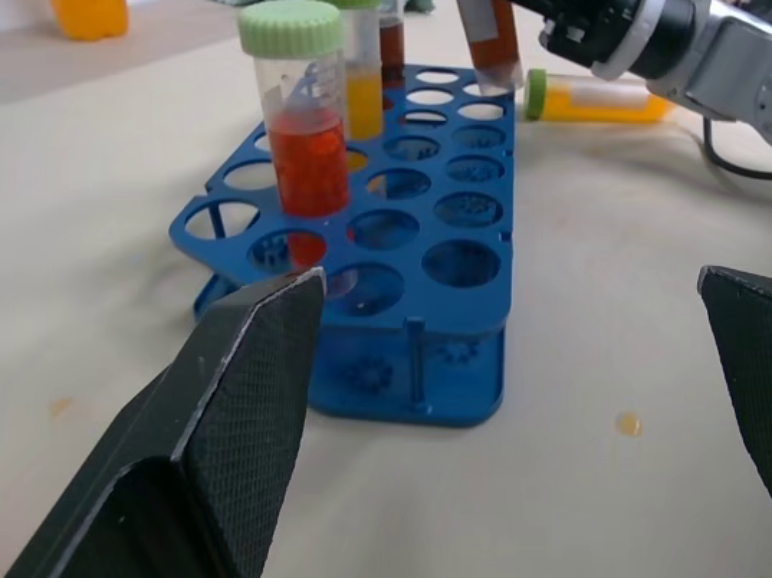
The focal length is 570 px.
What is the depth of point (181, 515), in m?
0.059
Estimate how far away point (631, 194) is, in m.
0.326
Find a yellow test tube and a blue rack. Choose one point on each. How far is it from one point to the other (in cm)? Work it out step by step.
Yellow test tube: at (554, 98), depth ~ 39.8 cm
Blue rack: at (417, 260), depth ~ 19.9 cm
Difference in the image plane ~ 13.3 cm
Depth difference = 39.8 - 19.9 = 19.9 cm
Straight-line distance = sqrt(difference in the image plane**2 + depth difference**2) = sqrt(13.3**2 + 19.9**2) = 23.9 cm
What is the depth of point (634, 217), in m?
0.306
